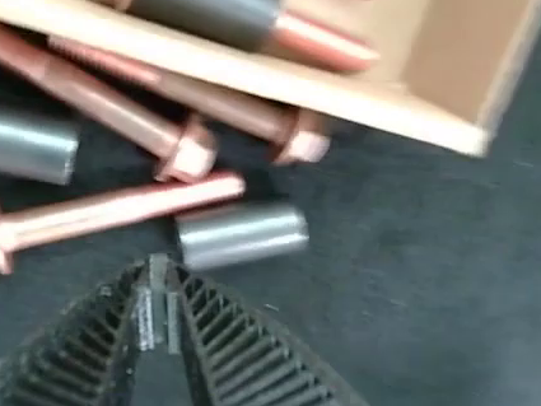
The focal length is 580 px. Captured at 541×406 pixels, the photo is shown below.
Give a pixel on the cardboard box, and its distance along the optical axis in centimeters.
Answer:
(513, 12), 13.8 centimeters

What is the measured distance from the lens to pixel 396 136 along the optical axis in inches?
6.35

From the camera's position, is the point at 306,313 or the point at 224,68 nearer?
the point at 224,68

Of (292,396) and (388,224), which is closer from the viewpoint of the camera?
(292,396)

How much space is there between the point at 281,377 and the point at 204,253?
0.066 metres

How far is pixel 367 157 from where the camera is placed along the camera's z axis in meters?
0.160

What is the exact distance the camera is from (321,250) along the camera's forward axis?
0.168 m

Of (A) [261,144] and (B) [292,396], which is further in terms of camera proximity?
(A) [261,144]

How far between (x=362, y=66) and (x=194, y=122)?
0.047 meters

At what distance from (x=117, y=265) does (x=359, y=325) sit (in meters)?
0.075

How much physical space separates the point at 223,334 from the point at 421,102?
0.085 m

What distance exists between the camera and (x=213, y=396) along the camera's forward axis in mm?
89

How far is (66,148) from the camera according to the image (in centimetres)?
13.8

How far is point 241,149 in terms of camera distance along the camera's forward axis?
0.500 ft

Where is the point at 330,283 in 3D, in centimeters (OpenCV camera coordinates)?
(1.7, 2.3, 17.2)

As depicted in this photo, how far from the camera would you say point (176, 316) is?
11.7cm

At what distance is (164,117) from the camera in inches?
6.03

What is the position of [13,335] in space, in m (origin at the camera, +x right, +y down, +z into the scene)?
(-0.072, 0.037, 0.157)
